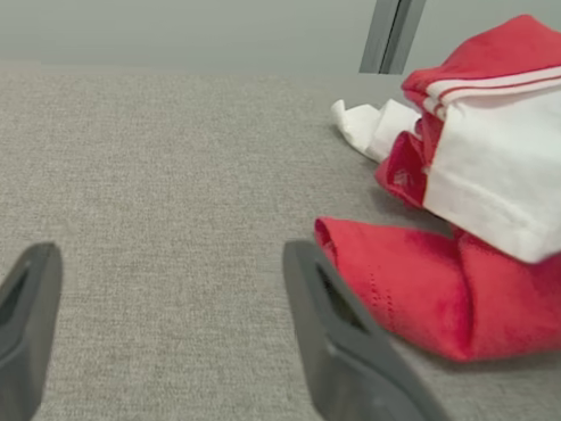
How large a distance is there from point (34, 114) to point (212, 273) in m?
0.178

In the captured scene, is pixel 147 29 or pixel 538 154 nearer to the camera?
pixel 538 154

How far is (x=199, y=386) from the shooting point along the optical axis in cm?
18.7

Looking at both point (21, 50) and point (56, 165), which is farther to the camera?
point (21, 50)

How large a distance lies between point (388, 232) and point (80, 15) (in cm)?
55.9

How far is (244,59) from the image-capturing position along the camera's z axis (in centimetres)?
73.3

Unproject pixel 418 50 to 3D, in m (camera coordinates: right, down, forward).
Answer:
(0.181, -0.214, 0.787)

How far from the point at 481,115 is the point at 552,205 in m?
0.045

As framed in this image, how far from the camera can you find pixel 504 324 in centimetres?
20.5

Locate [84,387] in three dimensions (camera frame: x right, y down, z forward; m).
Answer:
(-0.066, 0.060, 0.178)

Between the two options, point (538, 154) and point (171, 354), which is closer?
point (171, 354)

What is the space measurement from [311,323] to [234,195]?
189 mm

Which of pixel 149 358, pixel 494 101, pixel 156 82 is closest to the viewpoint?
pixel 149 358

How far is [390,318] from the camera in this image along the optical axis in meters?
0.212

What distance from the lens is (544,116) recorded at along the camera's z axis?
0.240 m

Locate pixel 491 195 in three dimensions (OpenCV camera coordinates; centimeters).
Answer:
(8.0, -0.6, 23.0)

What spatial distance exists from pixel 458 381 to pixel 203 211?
0.128m

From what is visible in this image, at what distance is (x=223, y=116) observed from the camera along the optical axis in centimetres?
35.0

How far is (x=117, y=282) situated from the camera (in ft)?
0.709

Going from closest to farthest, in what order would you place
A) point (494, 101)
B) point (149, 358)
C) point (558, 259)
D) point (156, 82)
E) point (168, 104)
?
point (149, 358), point (558, 259), point (494, 101), point (168, 104), point (156, 82)

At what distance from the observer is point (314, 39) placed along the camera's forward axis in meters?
0.739

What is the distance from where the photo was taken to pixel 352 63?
0.770 m

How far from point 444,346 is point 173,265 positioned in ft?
0.350
